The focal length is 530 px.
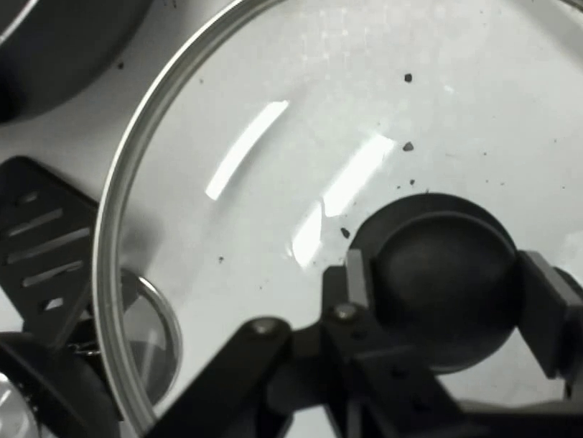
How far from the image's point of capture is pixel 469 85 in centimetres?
28.7

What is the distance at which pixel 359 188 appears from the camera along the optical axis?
0.301 meters

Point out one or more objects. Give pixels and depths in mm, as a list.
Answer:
- slotted spatula (44, 233): 307 mm
- lid (456, 124): 290 mm

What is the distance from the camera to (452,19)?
0.938 feet

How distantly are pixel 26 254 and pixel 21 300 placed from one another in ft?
0.085

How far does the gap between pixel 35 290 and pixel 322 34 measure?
8.34 inches

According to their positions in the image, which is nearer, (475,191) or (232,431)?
(232,431)

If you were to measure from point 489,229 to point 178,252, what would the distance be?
0.214 meters

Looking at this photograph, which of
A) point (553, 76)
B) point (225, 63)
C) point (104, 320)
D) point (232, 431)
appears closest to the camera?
point (232, 431)

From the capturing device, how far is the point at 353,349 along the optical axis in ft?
0.355

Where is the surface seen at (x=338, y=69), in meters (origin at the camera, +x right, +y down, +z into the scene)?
(0.027, -0.085, 0.299)

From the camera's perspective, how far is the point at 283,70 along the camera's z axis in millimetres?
304

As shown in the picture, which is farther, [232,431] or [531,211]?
[531,211]

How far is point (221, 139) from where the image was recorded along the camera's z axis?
0.313 meters

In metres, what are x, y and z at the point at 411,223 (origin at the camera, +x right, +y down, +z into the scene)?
(0.035, 0.001, 0.150)

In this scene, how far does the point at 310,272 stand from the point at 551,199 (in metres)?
0.143

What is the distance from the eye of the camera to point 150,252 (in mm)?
327

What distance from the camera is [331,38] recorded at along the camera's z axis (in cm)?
29.8
